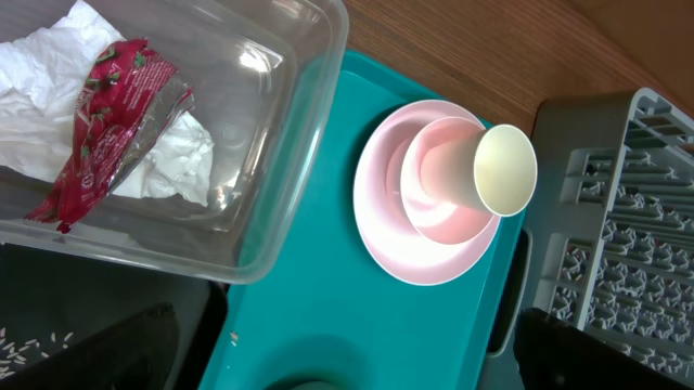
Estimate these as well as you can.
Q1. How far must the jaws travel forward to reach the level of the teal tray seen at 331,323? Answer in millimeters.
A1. The teal tray seen at 331,323 is 182 mm ahead.

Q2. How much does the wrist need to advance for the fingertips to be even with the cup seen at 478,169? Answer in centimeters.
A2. Something like 20.7 cm.

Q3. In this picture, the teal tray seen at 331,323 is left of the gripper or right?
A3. For the teal tray seen at 331,323, it's left.

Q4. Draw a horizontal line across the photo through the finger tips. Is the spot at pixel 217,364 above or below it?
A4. In the photo, the spot at pixel 217,364 is below the finger tips.

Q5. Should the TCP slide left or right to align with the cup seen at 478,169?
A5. Going by the photo, right.

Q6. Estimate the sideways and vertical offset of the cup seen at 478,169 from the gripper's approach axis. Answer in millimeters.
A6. Move the gripper 110 mm to the right and 39 mm down.

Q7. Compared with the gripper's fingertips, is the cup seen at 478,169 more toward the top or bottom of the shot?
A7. The cup seen at 478,169 is nearer the top of the shot than the gripper's fingertips.

